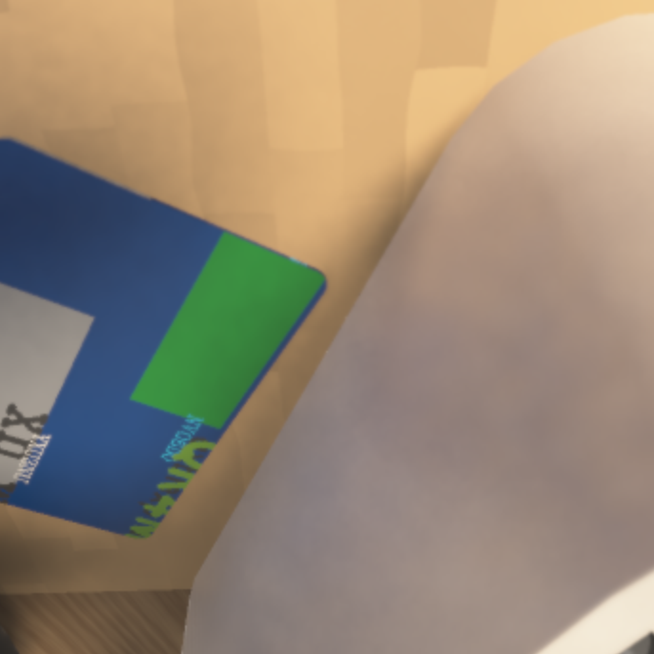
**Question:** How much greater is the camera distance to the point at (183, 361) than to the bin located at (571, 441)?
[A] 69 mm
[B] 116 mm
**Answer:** A

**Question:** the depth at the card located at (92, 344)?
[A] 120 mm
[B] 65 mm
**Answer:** A

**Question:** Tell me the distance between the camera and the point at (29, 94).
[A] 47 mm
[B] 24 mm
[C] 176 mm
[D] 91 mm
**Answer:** D

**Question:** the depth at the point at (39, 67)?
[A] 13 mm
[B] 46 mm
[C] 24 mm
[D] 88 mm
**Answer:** D

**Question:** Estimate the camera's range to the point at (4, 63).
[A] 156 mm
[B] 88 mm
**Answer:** B

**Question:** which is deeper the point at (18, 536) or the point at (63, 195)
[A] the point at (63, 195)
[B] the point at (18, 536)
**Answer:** B

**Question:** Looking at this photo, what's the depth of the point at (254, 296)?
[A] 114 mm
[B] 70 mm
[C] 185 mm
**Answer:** A

